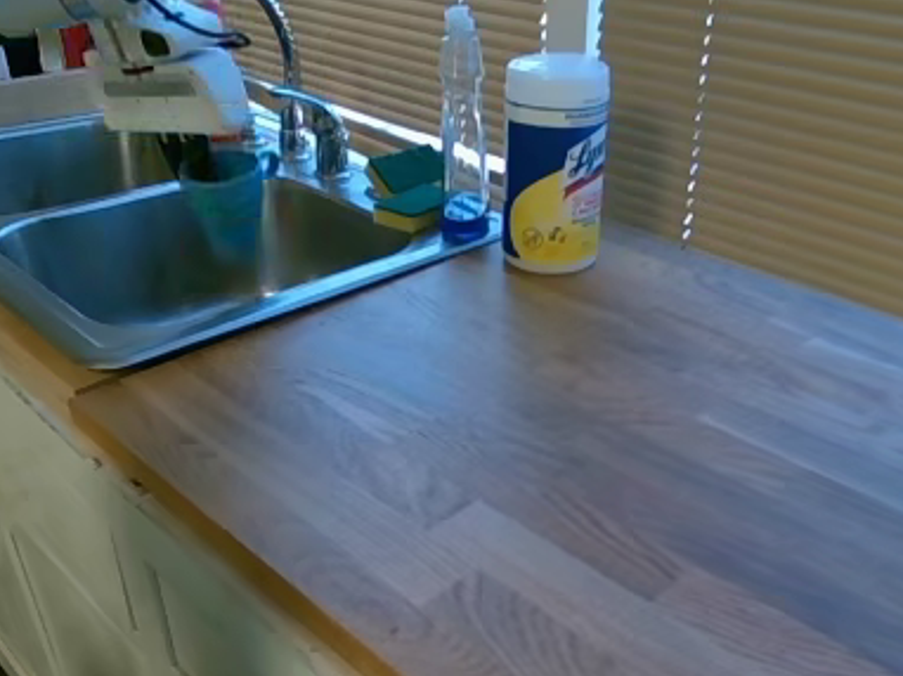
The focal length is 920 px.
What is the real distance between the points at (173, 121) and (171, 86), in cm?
3.7
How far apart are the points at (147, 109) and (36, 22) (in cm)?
16.1
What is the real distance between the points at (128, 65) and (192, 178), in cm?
12.6
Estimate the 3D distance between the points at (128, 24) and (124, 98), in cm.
11.0
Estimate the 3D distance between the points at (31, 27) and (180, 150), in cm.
19.2
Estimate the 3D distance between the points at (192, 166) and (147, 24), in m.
0.15
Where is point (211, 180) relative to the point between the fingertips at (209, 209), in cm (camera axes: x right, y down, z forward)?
0.9, -2.5, -2.2
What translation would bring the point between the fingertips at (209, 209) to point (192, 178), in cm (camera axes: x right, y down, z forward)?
-0.7, -2.5, -3.4
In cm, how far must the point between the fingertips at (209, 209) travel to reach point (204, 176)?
4.3
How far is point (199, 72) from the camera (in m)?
0.84
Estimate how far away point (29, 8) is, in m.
0.75
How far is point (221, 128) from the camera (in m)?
0.88
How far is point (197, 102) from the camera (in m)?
0.88
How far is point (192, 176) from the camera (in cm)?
96.0
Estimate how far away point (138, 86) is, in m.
0.92
